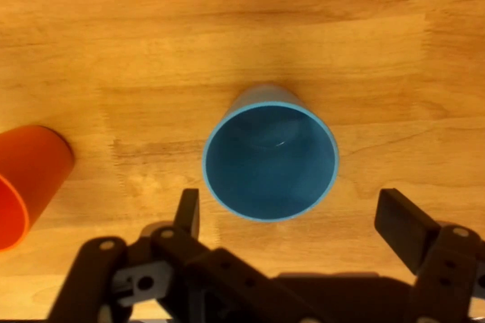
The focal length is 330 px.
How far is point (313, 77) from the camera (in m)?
0.248
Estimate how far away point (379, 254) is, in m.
0.318
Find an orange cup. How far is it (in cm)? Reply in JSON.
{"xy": [6, 172], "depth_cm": 21.3}
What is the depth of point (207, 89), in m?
0.258
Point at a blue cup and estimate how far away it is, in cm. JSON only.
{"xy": [271, 152], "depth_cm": 26.9}
